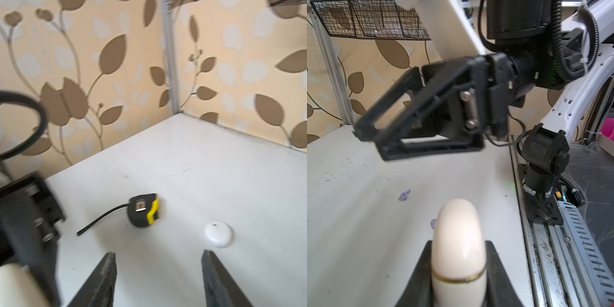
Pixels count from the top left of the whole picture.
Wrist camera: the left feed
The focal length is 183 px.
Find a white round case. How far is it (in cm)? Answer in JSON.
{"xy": [218, 234], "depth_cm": 34.0}
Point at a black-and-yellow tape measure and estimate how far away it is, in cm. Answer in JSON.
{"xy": [144, 209], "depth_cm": 39.5}
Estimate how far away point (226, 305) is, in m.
0.06
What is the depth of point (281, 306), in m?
0.26
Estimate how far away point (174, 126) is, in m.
0.77
